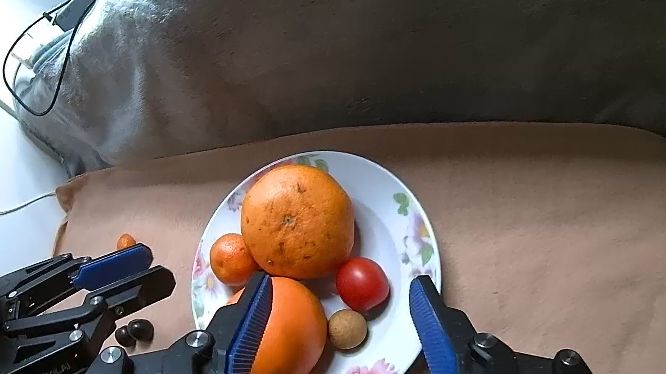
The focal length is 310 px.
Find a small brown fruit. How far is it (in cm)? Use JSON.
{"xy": [346, 328], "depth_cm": 16.8}
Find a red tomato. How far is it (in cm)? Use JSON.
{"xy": [361, 283], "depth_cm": 17.2}
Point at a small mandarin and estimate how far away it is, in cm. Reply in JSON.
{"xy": [232, 258], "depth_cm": 19.3}
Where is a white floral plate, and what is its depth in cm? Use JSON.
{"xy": [385, 192], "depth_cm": 19.3}
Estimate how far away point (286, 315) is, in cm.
15.1
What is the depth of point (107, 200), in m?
0.352
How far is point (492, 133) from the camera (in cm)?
19.7
